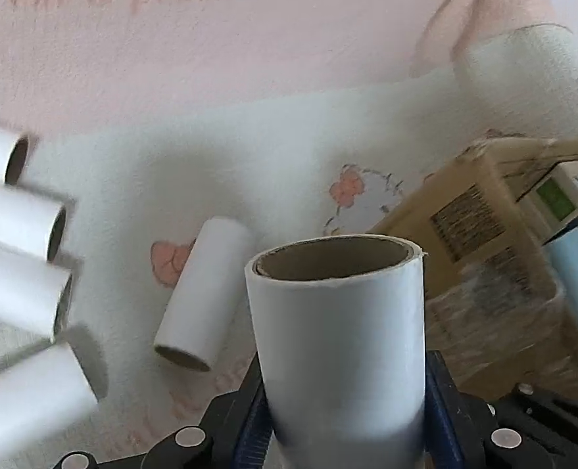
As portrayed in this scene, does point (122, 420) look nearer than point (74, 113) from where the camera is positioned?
Yes

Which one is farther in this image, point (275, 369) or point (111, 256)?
point (111, 256)

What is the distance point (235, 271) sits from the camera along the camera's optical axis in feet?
0.94

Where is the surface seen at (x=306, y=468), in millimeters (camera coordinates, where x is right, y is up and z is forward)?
(3, -61, 94)

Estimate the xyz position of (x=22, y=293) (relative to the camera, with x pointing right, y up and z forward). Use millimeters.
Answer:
(-161, -31, 201)

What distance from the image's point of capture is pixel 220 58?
1.276 feet

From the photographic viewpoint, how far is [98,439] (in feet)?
0.70

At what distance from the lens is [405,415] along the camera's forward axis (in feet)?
0.29

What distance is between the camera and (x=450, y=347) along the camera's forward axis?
0.19 meters

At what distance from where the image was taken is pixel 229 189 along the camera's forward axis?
35.9 cm

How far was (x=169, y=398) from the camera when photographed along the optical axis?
0.822 ft

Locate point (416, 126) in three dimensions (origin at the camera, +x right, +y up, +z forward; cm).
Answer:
(16.8, 14.8, 51.4)

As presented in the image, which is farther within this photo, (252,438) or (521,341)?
(521,341)

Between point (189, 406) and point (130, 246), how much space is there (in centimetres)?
12.3

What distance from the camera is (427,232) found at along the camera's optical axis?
201 mm

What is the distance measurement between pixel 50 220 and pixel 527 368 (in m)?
0.29

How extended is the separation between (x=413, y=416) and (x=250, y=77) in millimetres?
395

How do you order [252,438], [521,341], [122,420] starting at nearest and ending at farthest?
1. [252,438]
2. [521,341]
3. [122,420]

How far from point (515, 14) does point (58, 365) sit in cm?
56.6

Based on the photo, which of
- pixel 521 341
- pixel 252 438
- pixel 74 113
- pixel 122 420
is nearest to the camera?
pixel 252 438

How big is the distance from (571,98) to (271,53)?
14.49 inches

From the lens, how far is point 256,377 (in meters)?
0.10

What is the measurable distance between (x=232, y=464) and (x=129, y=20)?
14.79 inches
